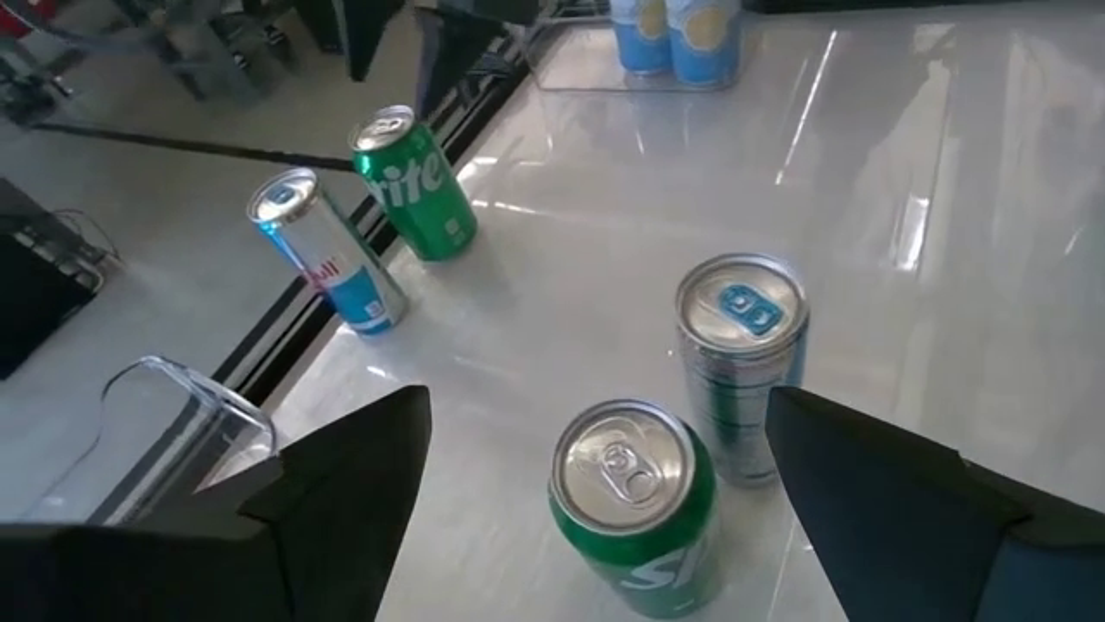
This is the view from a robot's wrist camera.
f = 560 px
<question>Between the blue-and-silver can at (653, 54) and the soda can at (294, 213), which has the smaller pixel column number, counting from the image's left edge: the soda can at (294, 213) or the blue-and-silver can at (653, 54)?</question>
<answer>The soda can</answer>
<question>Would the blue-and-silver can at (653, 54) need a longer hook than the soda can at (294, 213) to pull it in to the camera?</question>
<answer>Yes</answer>
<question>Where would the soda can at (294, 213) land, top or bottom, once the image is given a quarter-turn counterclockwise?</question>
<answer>Bottom</answer>
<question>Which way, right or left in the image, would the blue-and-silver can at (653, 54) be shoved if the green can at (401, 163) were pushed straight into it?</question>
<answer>Right</answer>
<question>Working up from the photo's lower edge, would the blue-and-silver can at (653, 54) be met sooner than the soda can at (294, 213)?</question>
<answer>No</answer>
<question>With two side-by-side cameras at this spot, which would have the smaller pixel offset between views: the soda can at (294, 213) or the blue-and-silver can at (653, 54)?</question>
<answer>The blue-and-silver can</answer>
